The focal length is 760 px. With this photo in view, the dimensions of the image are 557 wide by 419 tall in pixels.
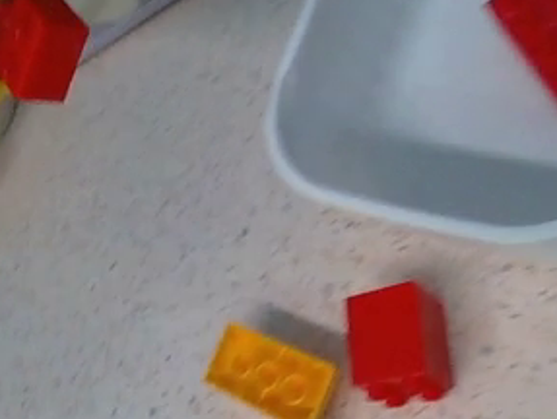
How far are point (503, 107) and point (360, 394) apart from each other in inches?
5.49

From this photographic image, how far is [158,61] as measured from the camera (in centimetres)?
48.9

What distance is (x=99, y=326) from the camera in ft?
1.419

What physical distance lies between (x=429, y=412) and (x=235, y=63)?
235 millimetres

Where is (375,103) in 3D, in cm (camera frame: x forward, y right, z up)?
(36.9, 4.6, 4.9)

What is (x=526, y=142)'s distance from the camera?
1.067ft

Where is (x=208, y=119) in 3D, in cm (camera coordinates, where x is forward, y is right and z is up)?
(44.3, -4.0, 5.1)

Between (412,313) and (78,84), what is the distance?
0.327m

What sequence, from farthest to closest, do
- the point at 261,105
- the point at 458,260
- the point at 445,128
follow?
the point at 261,105, the point at 445,128, the point at 458,260

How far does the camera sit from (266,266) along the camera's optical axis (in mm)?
381

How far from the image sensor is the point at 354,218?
362 mm

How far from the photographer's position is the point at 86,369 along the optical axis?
16.78 inches

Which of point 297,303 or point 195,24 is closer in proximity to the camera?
point 297,303

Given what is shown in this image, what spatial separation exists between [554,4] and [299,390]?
0.625 feet

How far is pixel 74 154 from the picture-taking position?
504mm

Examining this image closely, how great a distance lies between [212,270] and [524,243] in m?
0.194

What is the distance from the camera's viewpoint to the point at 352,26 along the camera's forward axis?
354mm

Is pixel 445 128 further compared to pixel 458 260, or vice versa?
pixel 445 128

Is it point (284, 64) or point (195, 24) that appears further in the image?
point (195, 24)

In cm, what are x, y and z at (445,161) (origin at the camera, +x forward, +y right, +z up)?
(34.3, 7.4, 2.0)

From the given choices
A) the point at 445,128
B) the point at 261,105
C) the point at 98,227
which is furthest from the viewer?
the point at 98,227

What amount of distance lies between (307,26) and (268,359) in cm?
14.6

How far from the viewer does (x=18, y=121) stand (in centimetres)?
55.6
